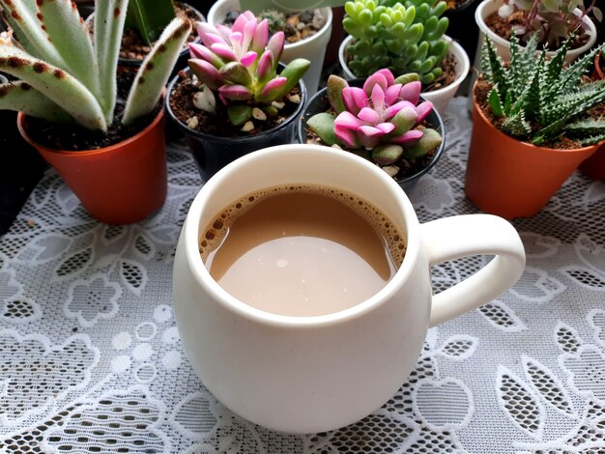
Query: Looking at this photo, what's the depth of the potted plant at x=236, y=94 (cm)?
Result: Around 43.6 centimetres.
Query: Let me check the distance from the black plastic pot at x=325, y=106 to the potted plant at x=236, y=94. [cm]
Result: Around 5.6 centimetres.
Query: What's the distance between the orange plastic pot at x=115, y=174 and the point at x=88, y=325 (cm)?
Result: Around 7.4 centimetres.
Query: Please verify whether the lens is less than 50 centimetres from the mug rim at x=298, y=320. Return a boolean.
Result: True
Query: between the orange plastic pot at x=115, y=174 and the point at x=228, y=242 which is further from camera
Result: The orange plastic pot at x=115, y=174.
